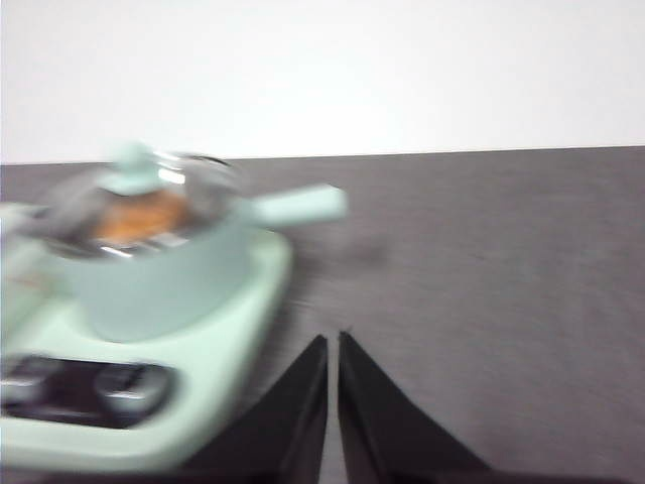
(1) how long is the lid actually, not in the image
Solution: 14.9 centimeters
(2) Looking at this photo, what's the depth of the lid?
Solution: 35.5 centimeters
